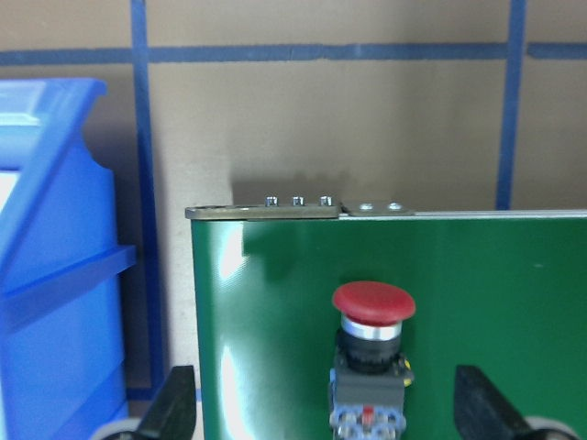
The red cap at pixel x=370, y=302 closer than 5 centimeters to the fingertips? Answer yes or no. no
